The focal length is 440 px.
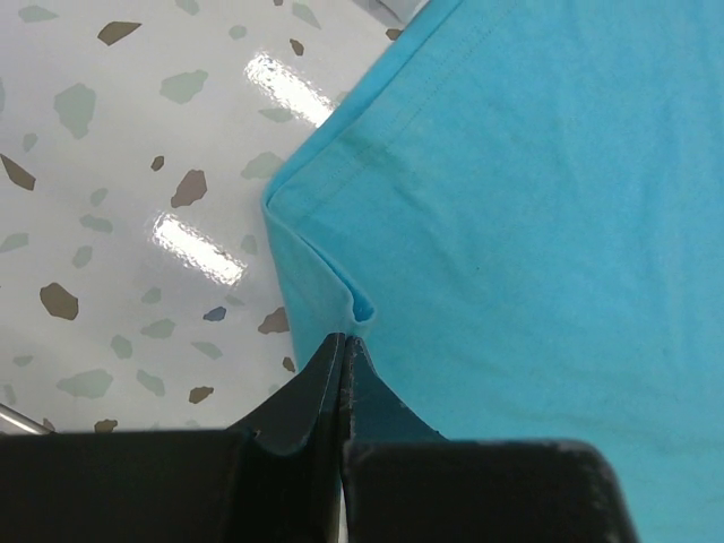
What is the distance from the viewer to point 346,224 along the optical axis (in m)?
0.209

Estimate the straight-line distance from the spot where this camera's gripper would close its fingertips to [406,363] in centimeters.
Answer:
8.0

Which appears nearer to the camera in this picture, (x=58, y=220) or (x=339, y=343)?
(x=339, y=343)

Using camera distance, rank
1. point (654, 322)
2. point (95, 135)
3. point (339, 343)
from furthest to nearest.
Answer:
point (654, 322) > point (95, 135) > point (339, 343)

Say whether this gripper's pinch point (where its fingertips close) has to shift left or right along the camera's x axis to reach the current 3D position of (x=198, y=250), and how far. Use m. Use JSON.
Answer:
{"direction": "left", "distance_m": 0.071}

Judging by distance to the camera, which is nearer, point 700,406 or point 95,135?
point 95,135

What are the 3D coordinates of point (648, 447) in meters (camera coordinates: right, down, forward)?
(0.155, 0.096, 0.242)

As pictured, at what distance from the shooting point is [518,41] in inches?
8.08

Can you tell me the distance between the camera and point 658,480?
245 millimetres

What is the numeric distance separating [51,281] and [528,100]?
238 mm

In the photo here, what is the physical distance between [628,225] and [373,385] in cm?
18.7

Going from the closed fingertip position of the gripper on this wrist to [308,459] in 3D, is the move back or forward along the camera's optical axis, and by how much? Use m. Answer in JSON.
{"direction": "back", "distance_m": 0.095}

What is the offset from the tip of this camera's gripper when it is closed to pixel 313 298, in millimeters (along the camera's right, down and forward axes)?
(-17, -14, 55)

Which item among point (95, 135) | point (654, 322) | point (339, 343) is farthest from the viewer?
point (654, 322)

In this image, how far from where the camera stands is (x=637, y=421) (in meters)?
0.239

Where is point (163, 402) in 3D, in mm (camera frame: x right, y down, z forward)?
(-100, 61, 212)

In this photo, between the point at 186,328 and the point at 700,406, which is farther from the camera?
the point at 700,406

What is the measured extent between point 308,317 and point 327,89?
10.4 centimetres

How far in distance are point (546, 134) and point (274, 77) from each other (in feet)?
0.431

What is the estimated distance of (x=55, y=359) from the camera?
0.204 meters

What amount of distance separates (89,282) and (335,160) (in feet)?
0.414

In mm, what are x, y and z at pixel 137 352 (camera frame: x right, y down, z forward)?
(-110, 37, 207)

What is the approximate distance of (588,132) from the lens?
0.215m

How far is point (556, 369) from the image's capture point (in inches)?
9.04

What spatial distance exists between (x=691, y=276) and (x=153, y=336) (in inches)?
10.82

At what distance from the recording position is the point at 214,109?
196 millimetres

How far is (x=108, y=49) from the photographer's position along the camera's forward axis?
18.8 cm
